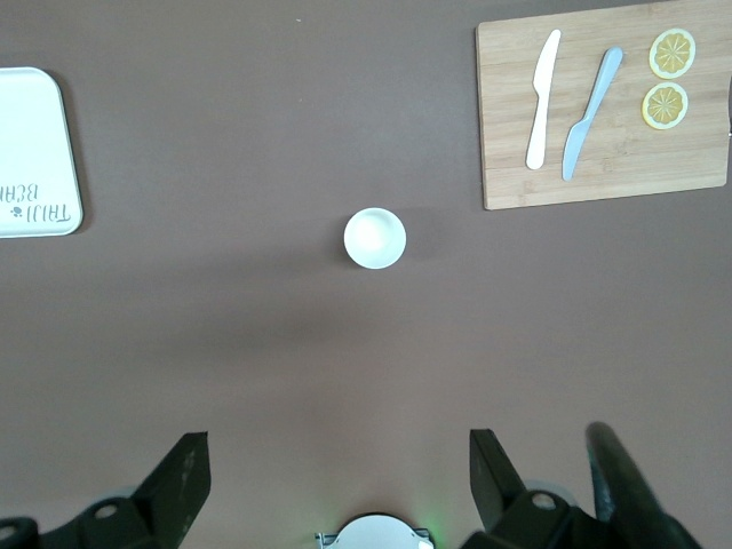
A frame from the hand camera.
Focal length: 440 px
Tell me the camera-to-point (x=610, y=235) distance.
0.63 metres

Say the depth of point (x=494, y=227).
0.63 metres

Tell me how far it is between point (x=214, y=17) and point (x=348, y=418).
0.60 metres

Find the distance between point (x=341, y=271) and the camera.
0.64 metres

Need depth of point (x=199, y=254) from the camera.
0.64 metres

